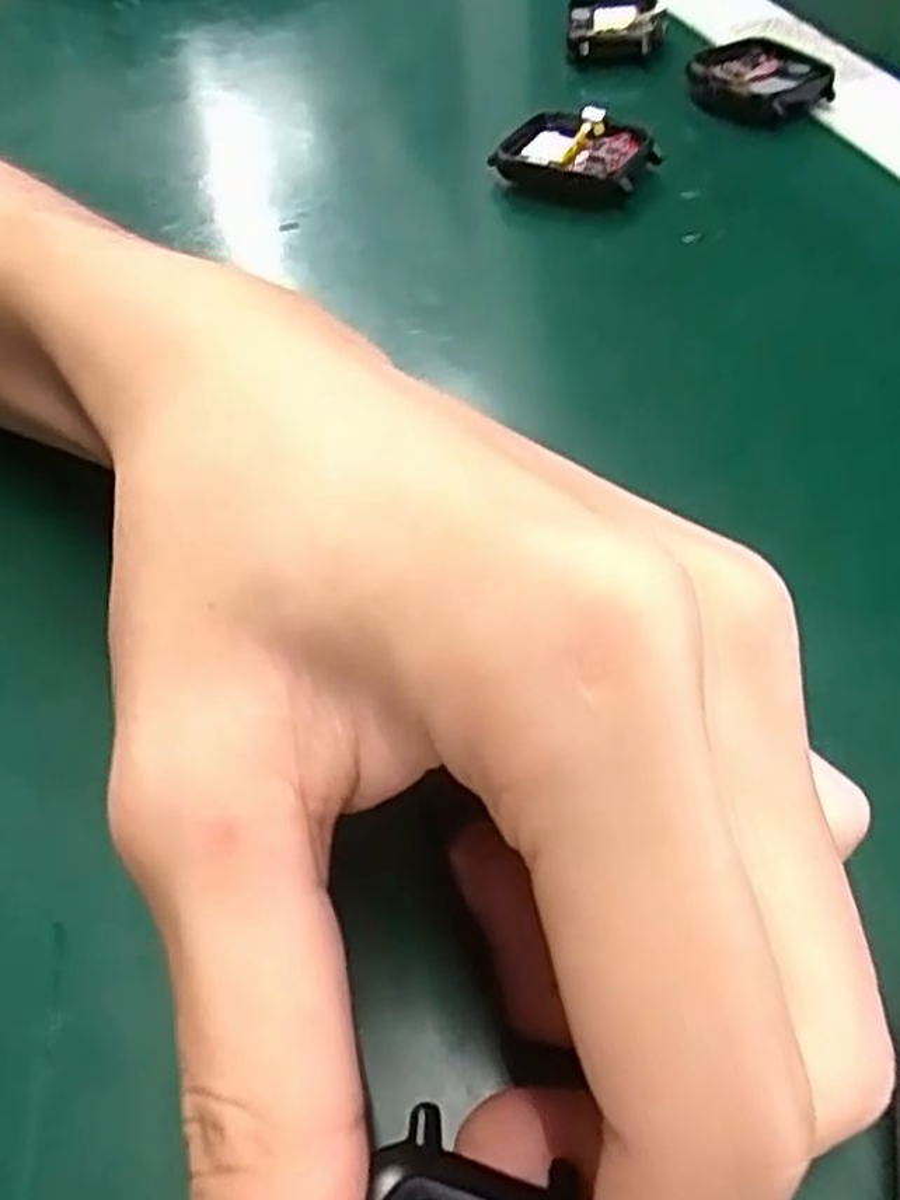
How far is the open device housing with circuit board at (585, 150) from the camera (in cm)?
29.4
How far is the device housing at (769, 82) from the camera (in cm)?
32.1
